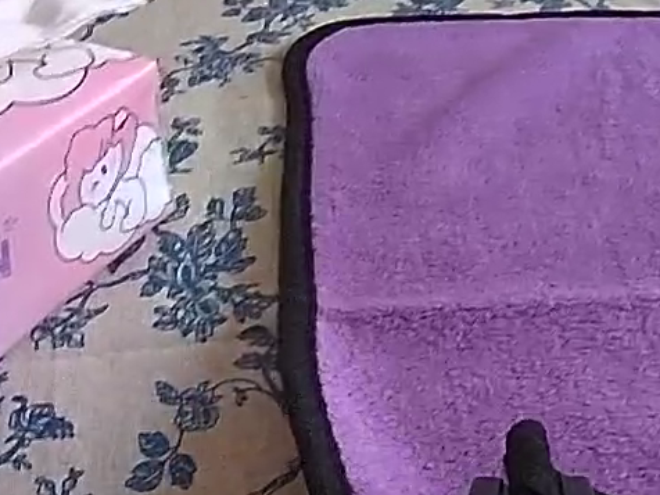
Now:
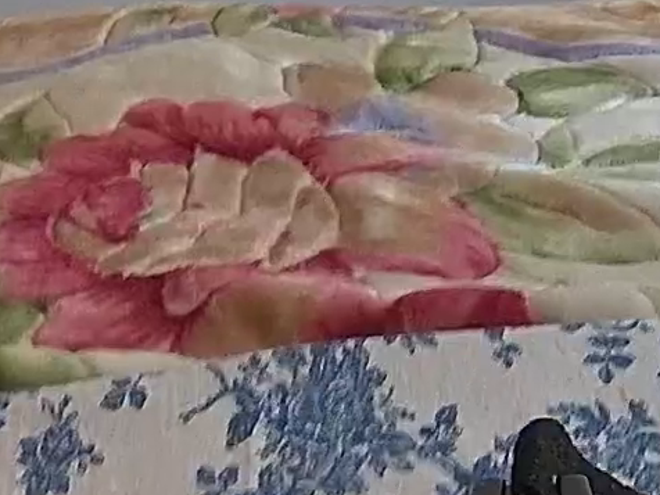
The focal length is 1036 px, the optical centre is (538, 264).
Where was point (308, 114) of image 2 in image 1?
out of view
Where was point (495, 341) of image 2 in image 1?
out of view
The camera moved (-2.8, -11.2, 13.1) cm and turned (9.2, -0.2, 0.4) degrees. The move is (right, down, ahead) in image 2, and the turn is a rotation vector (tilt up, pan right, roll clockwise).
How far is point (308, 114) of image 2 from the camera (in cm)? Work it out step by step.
Same point in image 1: out of view, so can't triangulate
Depth by eye ≈ 61.3 cm
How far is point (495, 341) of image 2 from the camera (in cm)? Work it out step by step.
Same point in image 1: out of view, so can't triangulate
Depth by eye ≈ 38.4 cm
